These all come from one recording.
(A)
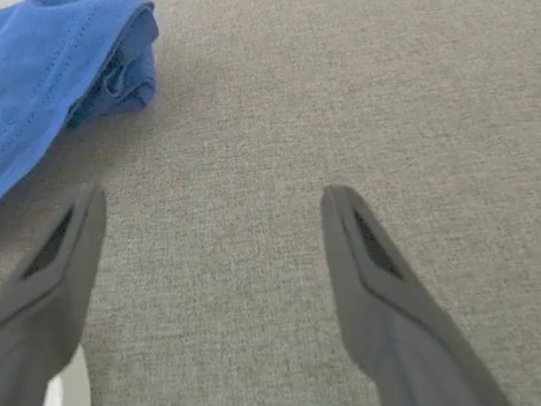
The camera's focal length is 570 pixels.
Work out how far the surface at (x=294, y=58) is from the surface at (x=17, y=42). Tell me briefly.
Looks like 132 mm.
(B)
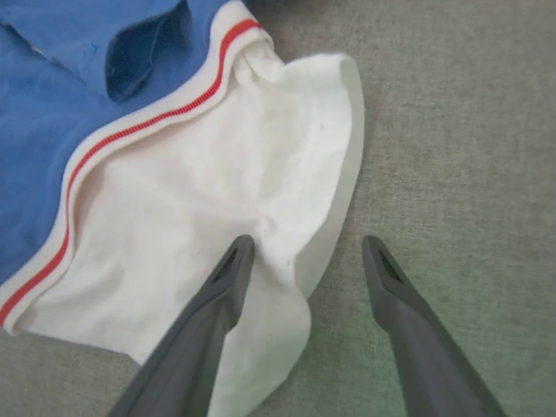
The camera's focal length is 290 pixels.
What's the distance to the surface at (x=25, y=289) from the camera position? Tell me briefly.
Around 125 mm.
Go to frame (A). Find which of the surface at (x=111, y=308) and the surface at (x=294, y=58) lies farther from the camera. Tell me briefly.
The surface at (x=294, y=58) sits farther back.
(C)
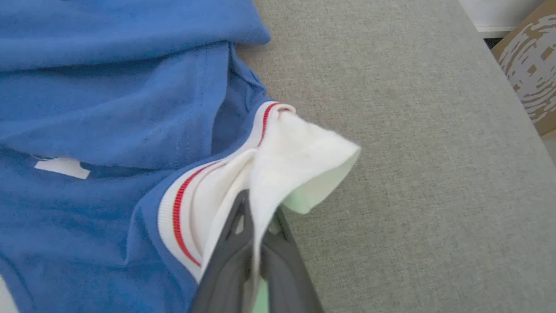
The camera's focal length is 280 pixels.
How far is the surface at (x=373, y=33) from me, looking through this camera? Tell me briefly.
Depth: 235 mm.
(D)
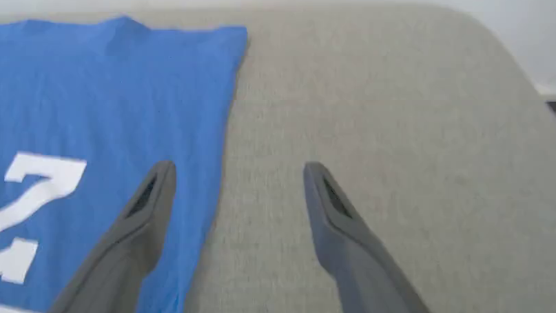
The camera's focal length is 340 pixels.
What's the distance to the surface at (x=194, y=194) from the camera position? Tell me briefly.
Roughly 237 mm.
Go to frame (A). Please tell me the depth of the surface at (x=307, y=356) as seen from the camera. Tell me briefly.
The camera is 174 mm from the surface at (x=307, y=356).
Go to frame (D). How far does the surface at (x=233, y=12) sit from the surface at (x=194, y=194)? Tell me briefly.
~238 mm
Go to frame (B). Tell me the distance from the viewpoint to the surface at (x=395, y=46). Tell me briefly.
Approximately 125 mm.
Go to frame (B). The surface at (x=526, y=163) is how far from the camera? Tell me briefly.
The camera is 100 mm from the surface at (x=526, y=163).
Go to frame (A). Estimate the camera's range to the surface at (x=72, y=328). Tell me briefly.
Roughly 86 mm.
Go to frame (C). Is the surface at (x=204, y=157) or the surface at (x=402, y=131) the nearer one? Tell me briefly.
The surface at (x=204, y=157) is the nearer one.
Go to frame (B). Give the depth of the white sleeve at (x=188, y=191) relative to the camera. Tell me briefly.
Around 121 mm.
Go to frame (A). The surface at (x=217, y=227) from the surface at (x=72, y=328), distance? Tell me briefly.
They're about 122 mm apart.
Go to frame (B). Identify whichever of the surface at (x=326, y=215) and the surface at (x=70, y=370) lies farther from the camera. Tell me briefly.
Looks like the surface at (x=70, y=370).
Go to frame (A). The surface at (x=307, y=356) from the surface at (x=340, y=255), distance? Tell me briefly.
Somewhere around 84 mm.
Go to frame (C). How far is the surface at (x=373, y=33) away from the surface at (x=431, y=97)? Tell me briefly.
Around 67 mm, point to point.
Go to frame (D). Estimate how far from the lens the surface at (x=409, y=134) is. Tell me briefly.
That's 291 mm.
